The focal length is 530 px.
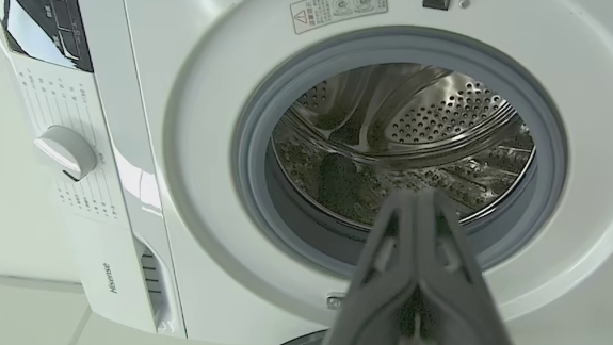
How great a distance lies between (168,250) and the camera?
2.072 feet

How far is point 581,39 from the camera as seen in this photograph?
0.408 m

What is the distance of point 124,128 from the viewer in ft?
1.736

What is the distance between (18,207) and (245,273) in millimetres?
1157

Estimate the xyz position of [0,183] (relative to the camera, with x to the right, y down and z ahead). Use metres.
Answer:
(-0.786, 0.028, 1.535)

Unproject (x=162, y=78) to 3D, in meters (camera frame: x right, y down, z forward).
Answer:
(-0.121, -0.082, 0.482)

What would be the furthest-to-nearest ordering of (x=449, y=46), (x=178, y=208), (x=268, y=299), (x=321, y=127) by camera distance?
(x=321, y=127)
(x=268, y=299)
(x=178, y=208)
(x=449, y=46)

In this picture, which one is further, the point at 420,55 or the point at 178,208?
the point at 178,208

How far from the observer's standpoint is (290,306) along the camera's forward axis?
0.680m

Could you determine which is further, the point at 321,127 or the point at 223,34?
the point at 321,127

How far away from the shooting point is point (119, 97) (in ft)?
1.662

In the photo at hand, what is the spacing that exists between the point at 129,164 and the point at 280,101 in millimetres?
172

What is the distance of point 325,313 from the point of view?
687 millimetres

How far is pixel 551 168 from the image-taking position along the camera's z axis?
1.619 ft

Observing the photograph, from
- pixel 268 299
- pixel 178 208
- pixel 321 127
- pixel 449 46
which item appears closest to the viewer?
pixel 449 46

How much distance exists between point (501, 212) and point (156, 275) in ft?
1.372

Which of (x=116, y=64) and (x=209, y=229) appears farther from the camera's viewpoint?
(x=209, y=229)

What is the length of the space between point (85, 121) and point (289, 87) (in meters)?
0.198

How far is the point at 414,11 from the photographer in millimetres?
423

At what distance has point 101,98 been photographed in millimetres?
514

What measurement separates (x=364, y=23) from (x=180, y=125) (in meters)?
0.200

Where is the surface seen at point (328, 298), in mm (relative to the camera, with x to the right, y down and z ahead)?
(28, 158, 669)

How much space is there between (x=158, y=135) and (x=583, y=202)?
0.428m
